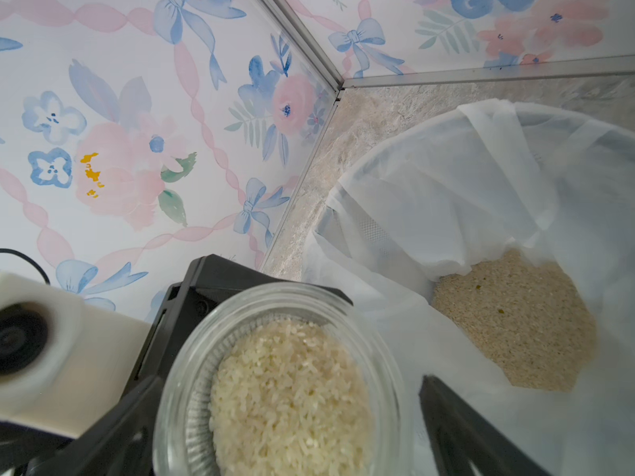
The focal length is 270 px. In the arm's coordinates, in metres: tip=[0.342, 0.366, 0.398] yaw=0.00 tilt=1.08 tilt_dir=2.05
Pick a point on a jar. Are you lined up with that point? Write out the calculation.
Jar: at (182, 452)
Going straight down, the gripper lands at: (467, 380)
Error right in the image ≈ -0.021 m
Error up in the image ≈ -0.015 m
Image right, in the arm's axes = (cos(yaw), sin(yaw)) = (cos(0.00), sin(0.00)) = (1.000, 0.000)
Image up, in the arm's axes = (-sin(yaw), cos(yaw)) = (0.000, 1.000)
Move = error right * image right + error up * image up = -0.021 * (1.000, 0.000) + (-0.015) * (0.000, 1.000) = (-0.021, -0.015) m
Goal = tip + move = (0.342, 0.366) + (-0.021, -0.015) = (0.321, 0.351) m
Length of the move = sqrt((-0.021)^2 + (-0.015)^2) = 0.026 m
Lined up (within 0.02 m)? 0.026 >= 0.02, so no
